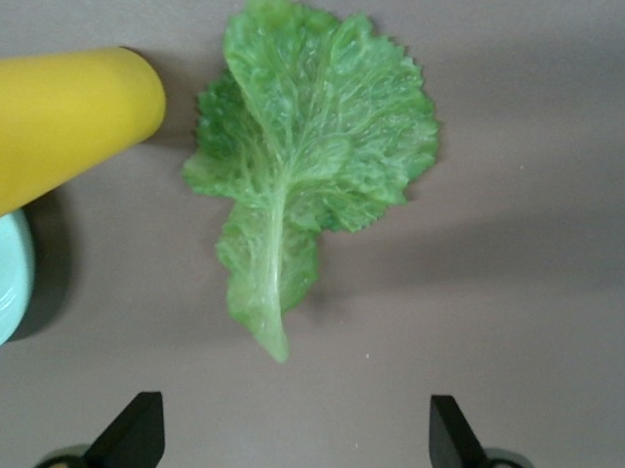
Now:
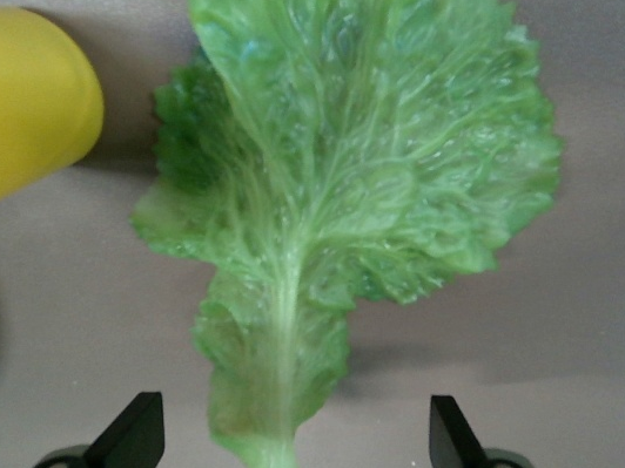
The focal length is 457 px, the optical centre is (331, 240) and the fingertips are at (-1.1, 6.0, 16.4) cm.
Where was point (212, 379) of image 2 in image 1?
[229, 279]
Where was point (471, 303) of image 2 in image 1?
[396, 231]
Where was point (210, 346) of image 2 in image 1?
[229, 255]
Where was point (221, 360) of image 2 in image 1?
[235, 264]
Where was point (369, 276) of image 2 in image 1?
[330, 213]
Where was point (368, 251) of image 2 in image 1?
[328, 195]
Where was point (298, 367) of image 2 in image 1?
[284, 267]
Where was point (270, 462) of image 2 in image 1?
[266, 327]
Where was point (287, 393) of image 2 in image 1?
[277, 282]
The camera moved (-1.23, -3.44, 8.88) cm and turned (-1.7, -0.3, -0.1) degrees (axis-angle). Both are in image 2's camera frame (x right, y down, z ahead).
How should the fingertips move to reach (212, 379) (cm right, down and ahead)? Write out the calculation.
Match in image 1: (229, 279)
Lens distortion: small
Without the rotation = (229, 279) rotated by (1.7, 0.3, 0.1) degrees = (232, 265)
Shift in y = 265 - 379 = -114 px
Pixels from centre = 265 - 240 = 25 px
Depth = (focal length * move down - pixels from centre * move ahead) / shift = (457 * (-3.44) - 25 * 8.88) / (-114) = (-1572.08 - 222) / (-114) = -1794.08 / (-114) = 15.7 cm
Right of the camera = (x - centre x) * depth / focal length = (212 - 331) * 15.7 / 457 = -4.1 cm
Down from the camera = (y - centre y) * depth / focal length = (379 - 240) * 15.7 / 457 = 4.8 cm
From the fingertips = (right, down, depth) - fingertips = (-4.1, 4.8, 15.7) - (-1.1, 6.0, 16.4) = (-3.0, -1.2, -0.7) cm
Would the fingertips close on that exact spot? maybe
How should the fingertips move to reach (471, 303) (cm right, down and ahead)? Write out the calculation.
Match in image 1: (396, 231)
Lens distortion: small
Without the rotation = (396, 231) rotated by (1.7, 0.3, 0.1) degrees = (399, 218)
Shift in y = 218 - 303 = -85 px
Pixels from centre = 218 - 240 = -22 px
Depth = (focal length * move down - pixels from centre * move ahead) / shift = (457 * (-3.44) - (-22) * 8.88) / (-85) = (-1572.08 - (-195.36)) / (-85) = -1376.72 / (-85) = 16.2 cm
Right of the camera = (x - centre x) * depth / focal length = (471 - 331) * 16.2 / 457 = 5.0 cm
Down from the camera = (y - centre y) * depth / focal length = (303 - 240) * 16.2 / 457 = 2.2 cm
From the fingertips = (right, down, depth) - fingertips = (5.0, 2.2, 16.2) - (-1.1, 6.0, 16.4) = (6.1, -3.8, -0.2) cm
Would the fingertips close on that exact spot? no
